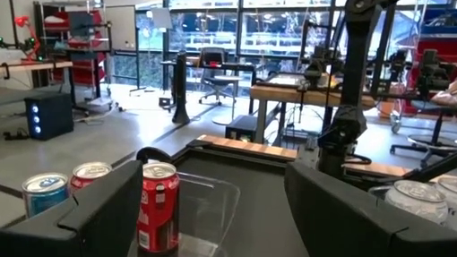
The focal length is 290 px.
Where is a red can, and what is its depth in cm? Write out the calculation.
Location: (157, 224)
Edge pixels: (157, 253), (158, 163)
Span in the image = sqrt((158 - 157)**2 + (253 - 163)**2) = 90 px
True span ~ 13.0 cm
Distance from the camera = focal length * true span / span in the image = 290 * 13.0 / 90 = 41.9 cm
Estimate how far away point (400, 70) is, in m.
2.379
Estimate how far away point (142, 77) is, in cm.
503.2
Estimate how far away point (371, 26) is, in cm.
58.0
